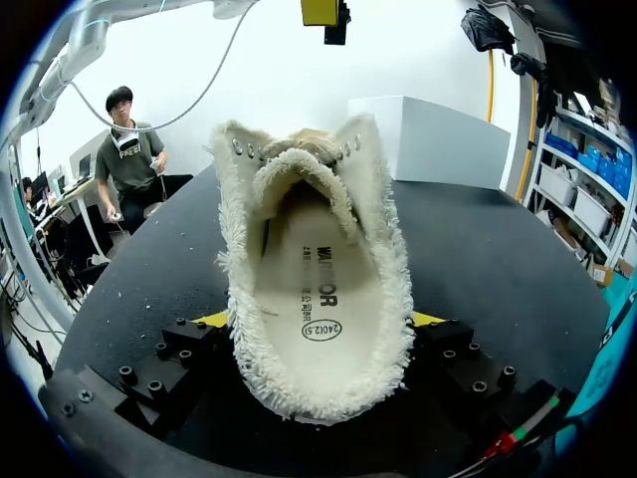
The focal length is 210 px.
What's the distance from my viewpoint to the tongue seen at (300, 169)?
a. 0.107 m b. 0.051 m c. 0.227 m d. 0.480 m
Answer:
a.
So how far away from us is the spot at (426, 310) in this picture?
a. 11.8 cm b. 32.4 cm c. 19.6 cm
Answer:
a.
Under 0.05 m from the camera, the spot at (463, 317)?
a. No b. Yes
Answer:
a.
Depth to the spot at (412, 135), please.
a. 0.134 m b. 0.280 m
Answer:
b.
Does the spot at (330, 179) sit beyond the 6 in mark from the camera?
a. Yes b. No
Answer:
b.
